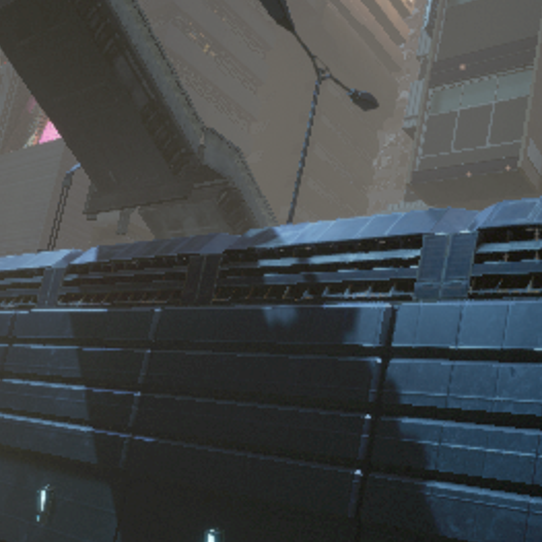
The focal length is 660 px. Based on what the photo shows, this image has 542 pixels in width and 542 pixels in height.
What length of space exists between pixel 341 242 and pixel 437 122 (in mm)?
23534

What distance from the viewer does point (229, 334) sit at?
13148 millimetres

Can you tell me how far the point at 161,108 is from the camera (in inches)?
834

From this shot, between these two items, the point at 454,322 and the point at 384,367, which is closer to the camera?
the point at 454,322

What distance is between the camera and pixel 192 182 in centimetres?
2206

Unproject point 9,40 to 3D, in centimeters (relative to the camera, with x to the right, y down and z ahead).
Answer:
(-752, -649, 2276)

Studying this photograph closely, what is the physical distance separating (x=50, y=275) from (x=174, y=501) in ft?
28.7

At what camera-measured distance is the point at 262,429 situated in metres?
11.7

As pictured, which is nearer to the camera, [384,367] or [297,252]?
[384,367]

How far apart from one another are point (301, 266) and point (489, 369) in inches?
199

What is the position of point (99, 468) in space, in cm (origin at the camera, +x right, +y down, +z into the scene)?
(-375, 444, 1470)

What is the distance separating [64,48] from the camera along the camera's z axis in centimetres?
2162

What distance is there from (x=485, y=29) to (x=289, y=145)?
29.2 metres

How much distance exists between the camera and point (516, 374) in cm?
893

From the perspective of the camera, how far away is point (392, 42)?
6809cm

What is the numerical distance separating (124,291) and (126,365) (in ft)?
8.06

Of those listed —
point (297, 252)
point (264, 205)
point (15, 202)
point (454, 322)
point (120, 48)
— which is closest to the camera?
point (454, 322)

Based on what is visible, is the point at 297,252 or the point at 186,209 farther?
the point at 186,209

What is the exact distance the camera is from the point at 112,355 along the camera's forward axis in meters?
15.5

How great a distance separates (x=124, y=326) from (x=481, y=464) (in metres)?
9.29

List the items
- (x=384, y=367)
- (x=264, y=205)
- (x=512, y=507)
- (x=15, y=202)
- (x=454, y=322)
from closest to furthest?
(x=512, y=507), (x=454, y=322), (x=384, y=367), (x=264, y=205), (x=15, y=202)

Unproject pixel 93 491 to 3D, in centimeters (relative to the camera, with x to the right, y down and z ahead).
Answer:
(-388, 492, 1456)

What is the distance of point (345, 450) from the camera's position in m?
10.4
